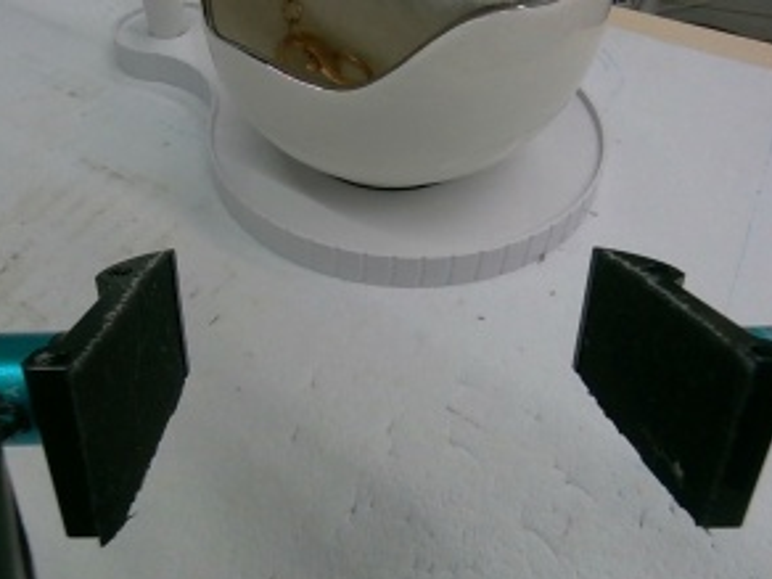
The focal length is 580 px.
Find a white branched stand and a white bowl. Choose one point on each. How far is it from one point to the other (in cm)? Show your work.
White branched stand: at (453, 231), depth ≈ 20.6 cm
White bowl: at (474, 83), depth ≈ 15.7 cm
Offset across the image ≈ 3.4 cm
Depth offset = 20.6 − 15.7 = 4.9 cm
Total distance = √(offset across the image² + depth offset²) = √(3.4² + 4.9²) = 6.0 cm
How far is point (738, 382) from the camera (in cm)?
7.3
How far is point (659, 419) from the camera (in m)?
0.09
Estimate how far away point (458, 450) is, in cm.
16.7
